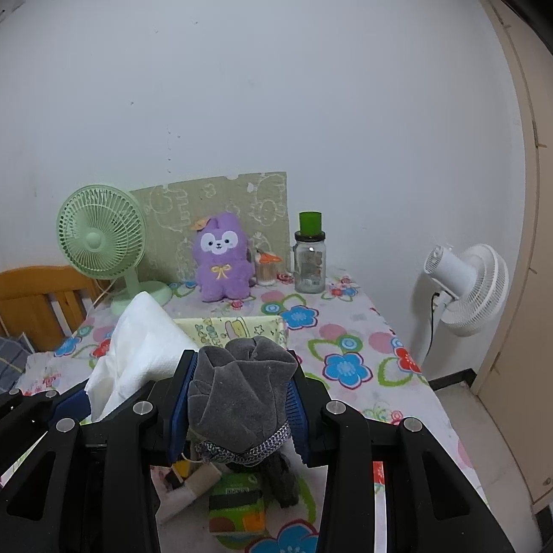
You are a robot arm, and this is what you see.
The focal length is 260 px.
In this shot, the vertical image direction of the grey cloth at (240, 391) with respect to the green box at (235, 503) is up.
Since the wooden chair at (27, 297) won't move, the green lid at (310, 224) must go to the left in the image to meet it.
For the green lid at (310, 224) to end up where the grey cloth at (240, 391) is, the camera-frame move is 16 cm left, 18 cm down and 46 cm back.
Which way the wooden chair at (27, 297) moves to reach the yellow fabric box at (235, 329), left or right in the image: right.
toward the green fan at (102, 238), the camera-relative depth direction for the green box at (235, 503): farther
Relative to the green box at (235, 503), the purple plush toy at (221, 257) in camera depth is farther.
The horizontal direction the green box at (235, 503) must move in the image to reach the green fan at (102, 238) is left.
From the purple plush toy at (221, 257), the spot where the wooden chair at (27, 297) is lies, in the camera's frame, 77 cm left, 10 cm down and 16 cm forward.
